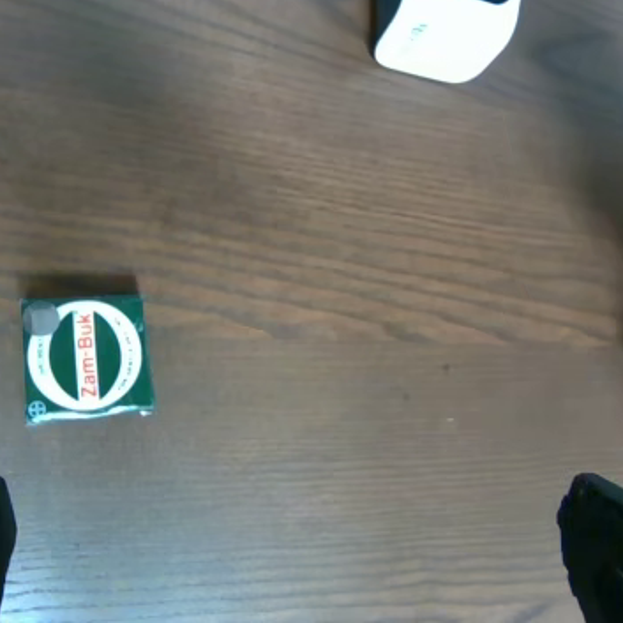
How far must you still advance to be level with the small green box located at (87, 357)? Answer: About 18.1 centimetres along the axis.
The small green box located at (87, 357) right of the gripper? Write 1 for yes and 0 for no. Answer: 0
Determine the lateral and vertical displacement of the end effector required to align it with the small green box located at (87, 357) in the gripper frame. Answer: It's 9.9 centimetres to the left and 8.0 centimetres down in the gripper's frame.
